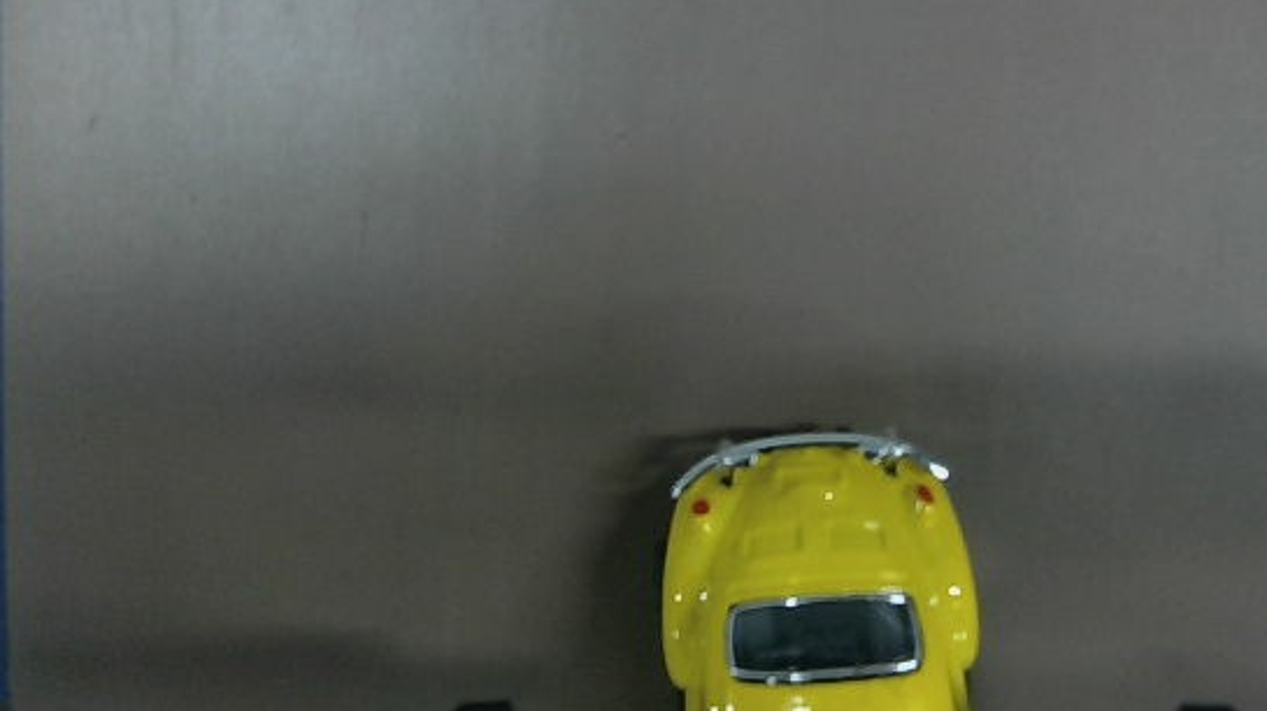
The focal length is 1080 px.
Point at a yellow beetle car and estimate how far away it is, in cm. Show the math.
Location: (819, 591)
Edge pixels: (668, 667), (970, 665)
Size in the image = √((970 - 668)² + (667 - 665)²) = 302 px
Real size ≈ 4.1 cm
Distance = focal length × real size / size in the image = 1080 × 4.1 / 302 = 14.7 cm
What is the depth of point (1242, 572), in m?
0.17
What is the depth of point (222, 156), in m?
0.17
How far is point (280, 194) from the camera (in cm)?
16.7
